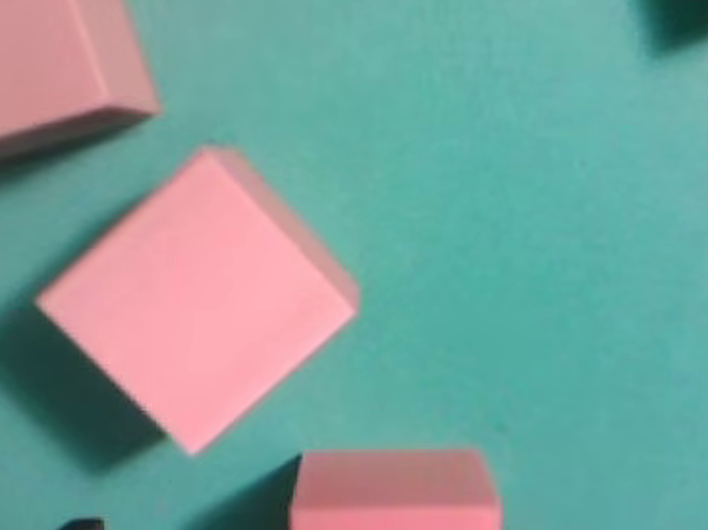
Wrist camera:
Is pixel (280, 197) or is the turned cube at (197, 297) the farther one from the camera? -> Pixel (280, 197)
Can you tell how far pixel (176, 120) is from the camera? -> 15.2 cm
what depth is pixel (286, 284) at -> 12.6 cm
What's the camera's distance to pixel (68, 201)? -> 15.4 cm
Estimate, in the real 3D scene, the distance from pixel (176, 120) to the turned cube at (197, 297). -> 3.8 cm
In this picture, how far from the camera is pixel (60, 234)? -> 15.5 cm
